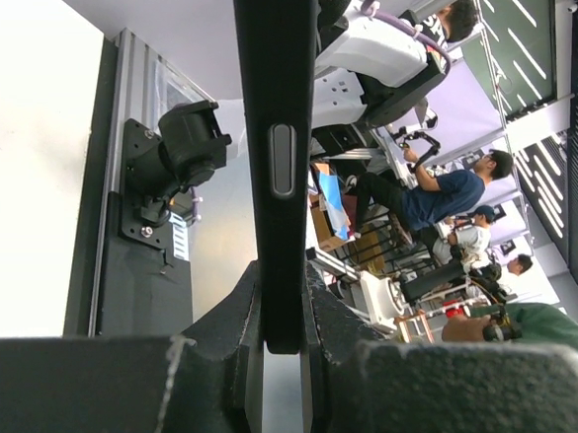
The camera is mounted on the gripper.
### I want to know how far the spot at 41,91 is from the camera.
about 1.5 feet

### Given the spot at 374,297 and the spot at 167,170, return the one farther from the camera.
the spot at 374,297

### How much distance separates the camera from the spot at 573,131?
about 14.6 feet

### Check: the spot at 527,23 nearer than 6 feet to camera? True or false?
false

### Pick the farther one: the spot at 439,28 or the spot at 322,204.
the spot at 322,204

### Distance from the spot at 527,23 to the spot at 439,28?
about 9.9 feet

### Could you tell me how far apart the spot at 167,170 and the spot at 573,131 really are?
about 17.5 feet

